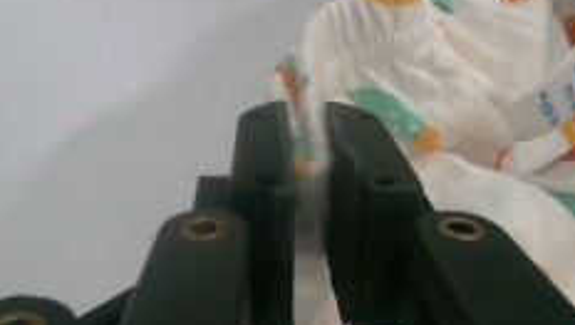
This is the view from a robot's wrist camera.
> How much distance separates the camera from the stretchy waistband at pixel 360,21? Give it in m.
I'd estimate 0.143 m.
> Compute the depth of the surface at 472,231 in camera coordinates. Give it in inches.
The camera is 3.1 in from the surface at 472,231.
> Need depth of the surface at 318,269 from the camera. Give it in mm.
Roughly 105 mm.
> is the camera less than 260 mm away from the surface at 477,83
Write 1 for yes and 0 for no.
1
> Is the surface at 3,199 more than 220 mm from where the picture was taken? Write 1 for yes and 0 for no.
0
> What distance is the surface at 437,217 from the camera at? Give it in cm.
Maybe 8.2 cm.
